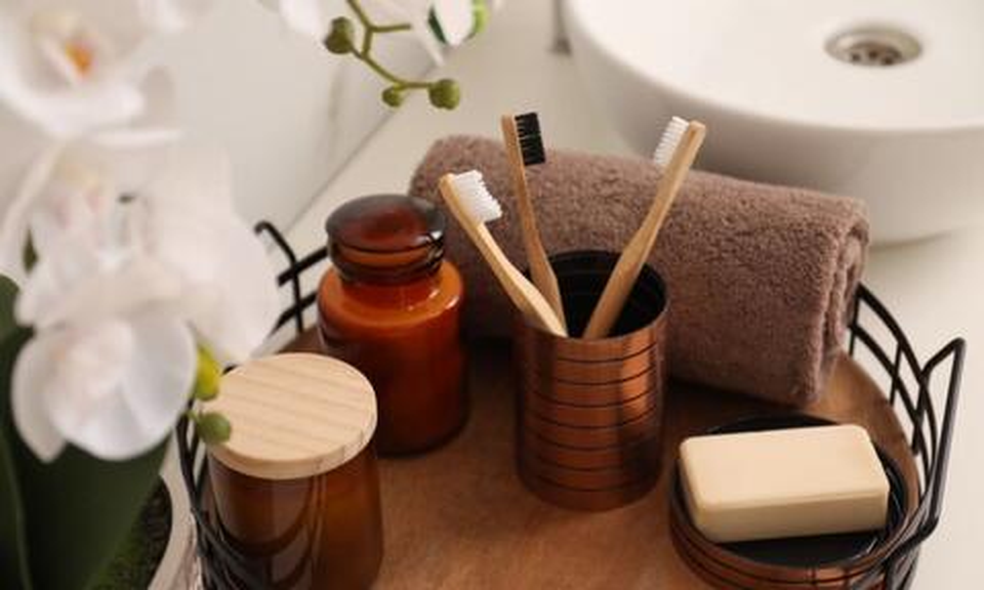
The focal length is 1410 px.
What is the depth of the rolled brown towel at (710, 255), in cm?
63.9
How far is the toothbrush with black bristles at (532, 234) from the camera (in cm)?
58.5
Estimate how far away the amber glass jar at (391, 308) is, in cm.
61.1
